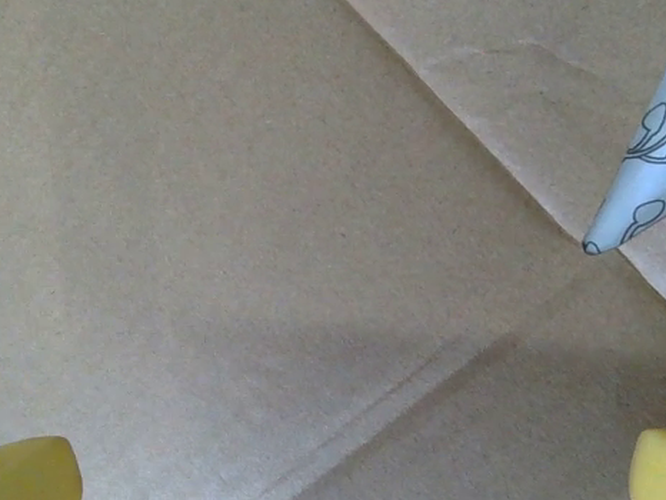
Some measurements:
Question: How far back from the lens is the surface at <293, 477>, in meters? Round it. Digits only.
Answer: 0.13

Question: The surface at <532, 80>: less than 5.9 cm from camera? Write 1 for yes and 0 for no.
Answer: 0

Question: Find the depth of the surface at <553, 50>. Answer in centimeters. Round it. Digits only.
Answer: 10

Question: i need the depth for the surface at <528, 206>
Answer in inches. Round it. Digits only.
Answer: 4

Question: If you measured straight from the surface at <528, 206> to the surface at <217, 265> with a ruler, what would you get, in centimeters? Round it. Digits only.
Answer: 7

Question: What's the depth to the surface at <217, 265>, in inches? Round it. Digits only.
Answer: 5

